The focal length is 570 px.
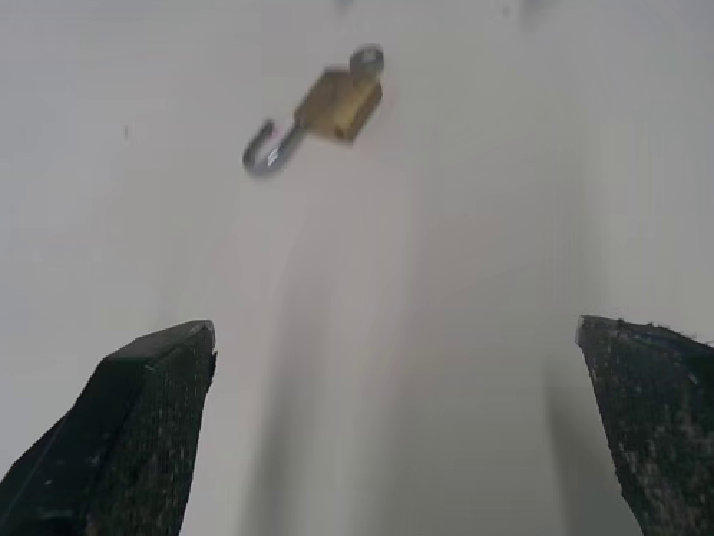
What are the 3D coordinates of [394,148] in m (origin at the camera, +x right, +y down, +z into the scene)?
(0.012, -0.040, 0.188)

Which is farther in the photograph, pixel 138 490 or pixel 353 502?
pixel 353 502

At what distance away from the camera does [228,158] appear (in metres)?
0.208

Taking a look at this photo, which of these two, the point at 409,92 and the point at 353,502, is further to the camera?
the point at 409,92

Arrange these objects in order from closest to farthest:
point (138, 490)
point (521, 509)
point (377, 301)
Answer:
point (138, 490), point (521, 509), point (377, 301)

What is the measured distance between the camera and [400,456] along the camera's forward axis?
141 millimetres

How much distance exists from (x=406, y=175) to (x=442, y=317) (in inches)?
2.01

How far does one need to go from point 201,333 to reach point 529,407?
0.084 m

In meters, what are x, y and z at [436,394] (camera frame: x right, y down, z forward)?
(0.021, 0.033, 0.146)

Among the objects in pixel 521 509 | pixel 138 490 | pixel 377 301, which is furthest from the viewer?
pixel 377 301

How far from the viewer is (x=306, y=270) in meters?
0.176

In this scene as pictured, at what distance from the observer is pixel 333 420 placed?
0.151 m

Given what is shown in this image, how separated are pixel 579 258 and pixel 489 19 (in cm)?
9.9

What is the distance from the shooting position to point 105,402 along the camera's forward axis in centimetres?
6.7

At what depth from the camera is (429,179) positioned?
0.178 meters

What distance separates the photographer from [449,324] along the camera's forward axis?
0.506ft

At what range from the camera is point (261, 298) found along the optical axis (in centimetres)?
17.6

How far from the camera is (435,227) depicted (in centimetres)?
17.0

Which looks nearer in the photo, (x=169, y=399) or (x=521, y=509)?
(x=169, y=399)

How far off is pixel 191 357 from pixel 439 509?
0.076 meters

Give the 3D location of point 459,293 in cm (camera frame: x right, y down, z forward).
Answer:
(2.8, 0.7, 15.7)

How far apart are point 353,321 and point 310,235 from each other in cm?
3.5

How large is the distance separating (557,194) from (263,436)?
0.355 feet
